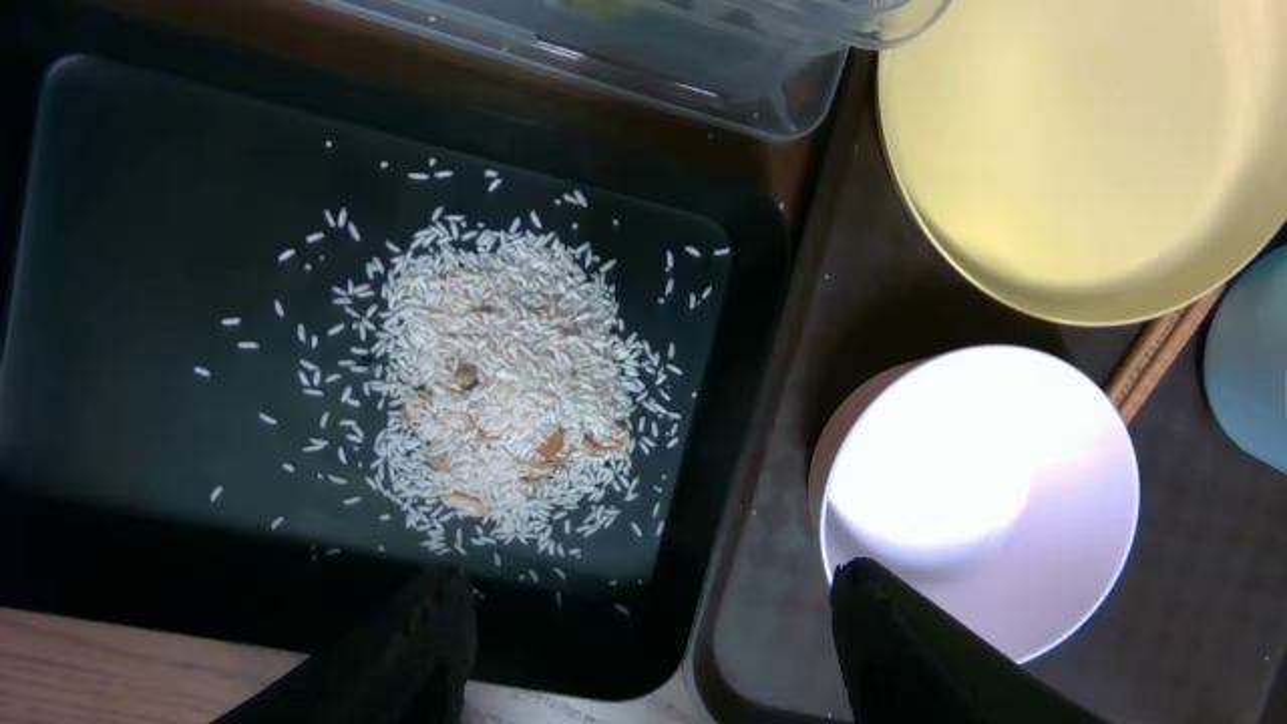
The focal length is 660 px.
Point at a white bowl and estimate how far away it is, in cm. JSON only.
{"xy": [976, 473], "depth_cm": 27.4}
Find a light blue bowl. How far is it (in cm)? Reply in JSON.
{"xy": [1243, 365], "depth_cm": 27.1}
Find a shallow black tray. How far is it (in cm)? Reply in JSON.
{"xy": [113, 560], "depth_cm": 23.7}
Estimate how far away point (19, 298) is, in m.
0.228
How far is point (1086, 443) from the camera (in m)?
0.249
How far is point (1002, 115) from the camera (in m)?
0.256
